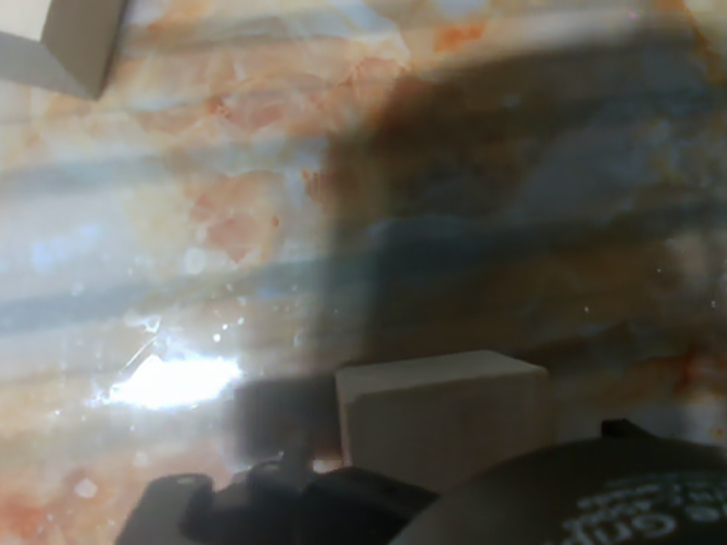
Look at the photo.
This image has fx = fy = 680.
* **the spot at (26, 397) depth value:** 232 mm.
* **camera range to the spot at (380, 286):** 251 mm.
* **the spot at (211, 341) z-depth:** 242 mm.
* **the spot at (483, 264) or the spot at (441, 476) farther away:** The spot at (483, 264).
* **the spot at (26, 397) to the spot at (146, 297) straight line:** 52 mm.
* **the spot at (652, 376) distance from viewpoint:** 264 mm.
* **the spot at (146, 297) z-depth:** 239 mm.
